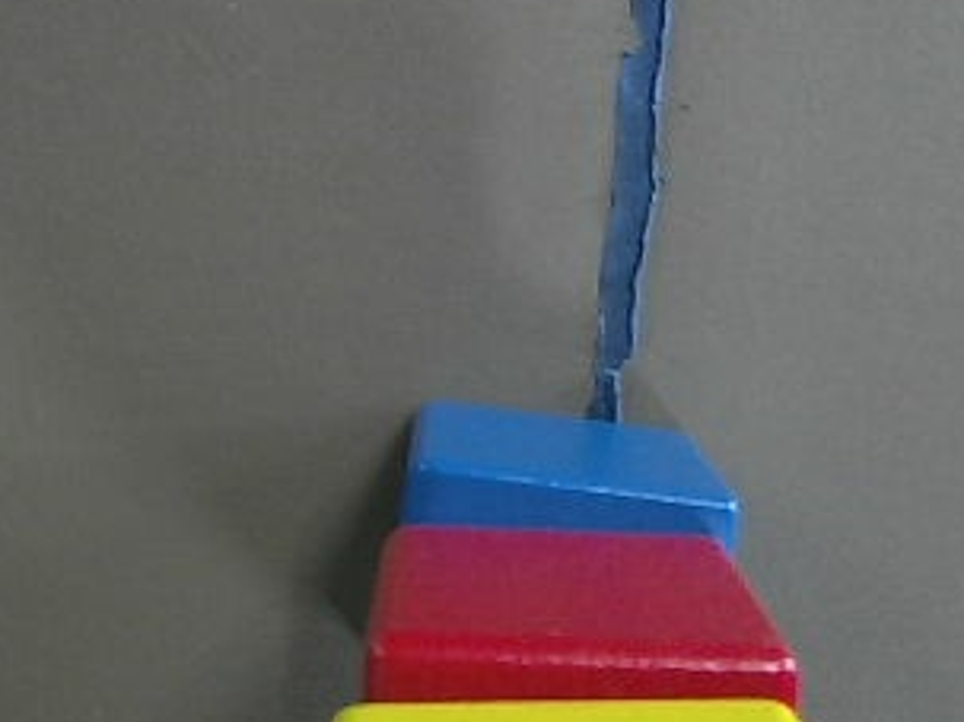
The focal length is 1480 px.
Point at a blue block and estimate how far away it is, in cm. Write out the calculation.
Position in the image: (482, 465)
Opposite edges: (411, 462), (731, 487)
Apparent size = sqrt((731 - 411)^2 + (487 - 462)^2) = 321 px
Actual size: about 4.9 cm
Depth = focal length * actual size / apparent size = 1480 * 4.9 / 321 = 22.6 cm
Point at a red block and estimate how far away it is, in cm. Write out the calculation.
Position in the image: (482, 612)
Opposite edges: (374, 611), (768, 617)
Apparent size = sqrt((768 - 374)^2 + (617 - 611)^2) = 394 px
Actual size: about 4.8 cm
Depth = focal length * actual size / apparent size = 1480 * 4.8 / 394 = 18.0 cm
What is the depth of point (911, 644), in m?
0.269
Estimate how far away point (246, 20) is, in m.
0.262
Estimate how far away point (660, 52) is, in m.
0.264
